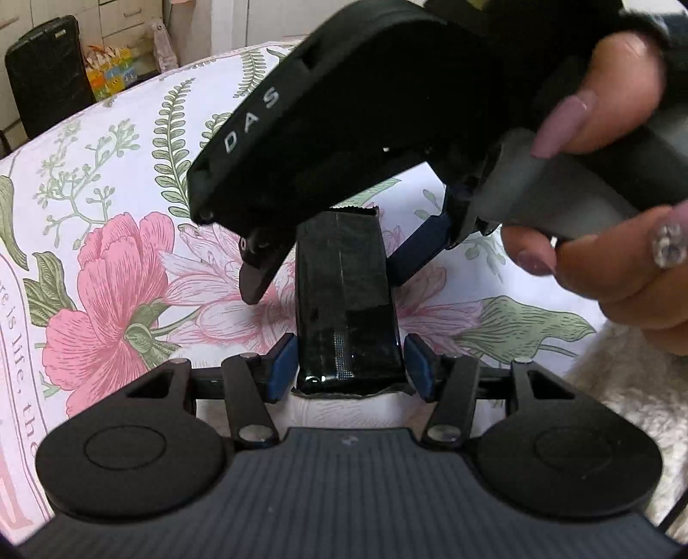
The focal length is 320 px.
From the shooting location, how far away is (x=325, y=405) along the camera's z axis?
0.461ft

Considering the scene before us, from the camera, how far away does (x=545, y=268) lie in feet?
0.25

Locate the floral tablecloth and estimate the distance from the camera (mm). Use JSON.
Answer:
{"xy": [129, 172], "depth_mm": 221}

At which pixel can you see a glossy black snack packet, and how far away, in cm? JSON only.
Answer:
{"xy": [344, 293], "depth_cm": 16.0}

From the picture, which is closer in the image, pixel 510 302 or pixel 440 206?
pixel 510 302

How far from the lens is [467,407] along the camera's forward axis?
0.229ft

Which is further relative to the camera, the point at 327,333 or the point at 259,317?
the point at 259,317

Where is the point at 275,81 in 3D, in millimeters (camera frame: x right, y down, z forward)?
(-16, -42, 64)

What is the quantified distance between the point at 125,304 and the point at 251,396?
0.13 meters

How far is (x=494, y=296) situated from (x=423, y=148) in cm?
14.2

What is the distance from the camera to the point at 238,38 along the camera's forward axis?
97.7 cm

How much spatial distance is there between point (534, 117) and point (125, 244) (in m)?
0.23

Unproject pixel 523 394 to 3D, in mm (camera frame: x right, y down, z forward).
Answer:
(46, 34, 70)

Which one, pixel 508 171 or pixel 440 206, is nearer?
pixel 508 171

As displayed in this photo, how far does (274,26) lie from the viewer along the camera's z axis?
1.02 m

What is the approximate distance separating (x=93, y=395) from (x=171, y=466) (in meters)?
0.14

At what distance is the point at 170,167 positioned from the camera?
229 millimetres

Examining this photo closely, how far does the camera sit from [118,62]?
3.356 feet

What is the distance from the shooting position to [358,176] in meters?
0.09

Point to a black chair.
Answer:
(43, 73)
